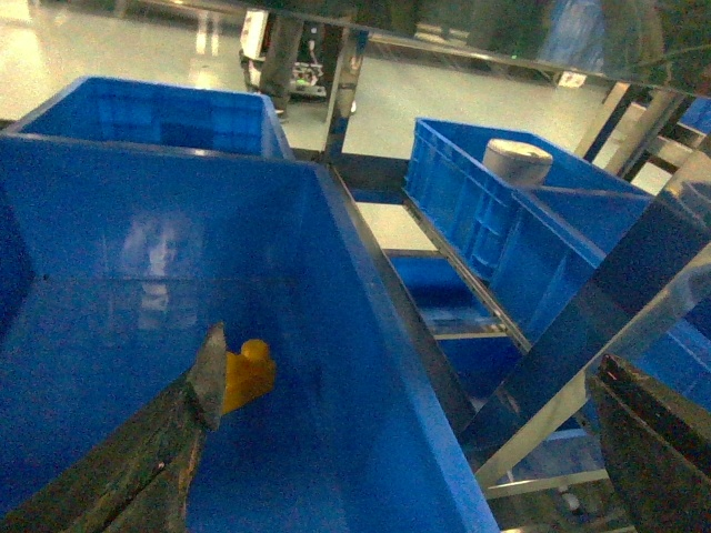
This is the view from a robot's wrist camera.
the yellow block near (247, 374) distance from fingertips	35.0 cm
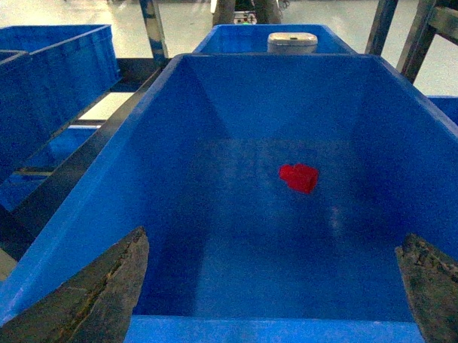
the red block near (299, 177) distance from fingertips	38.3 cm
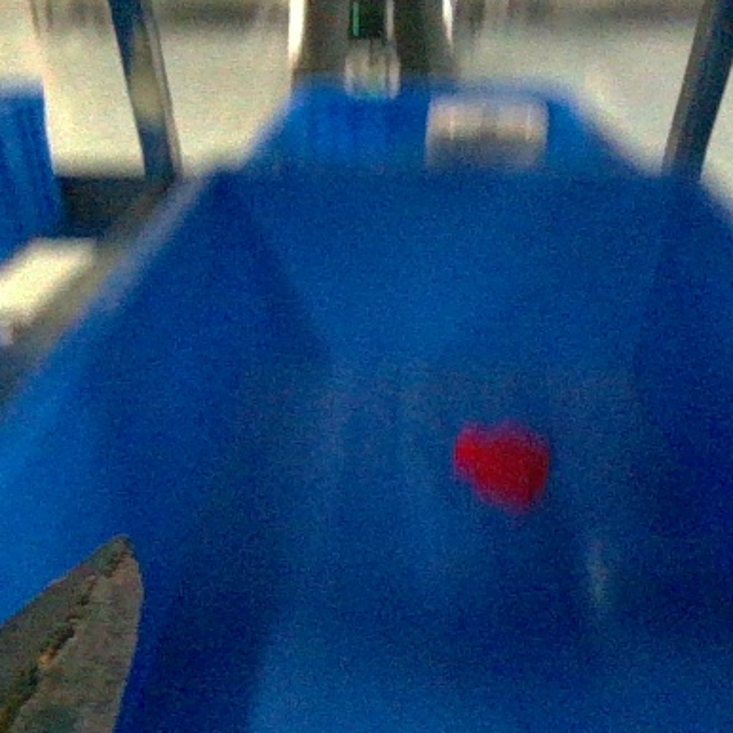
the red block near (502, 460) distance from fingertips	39.0 cm
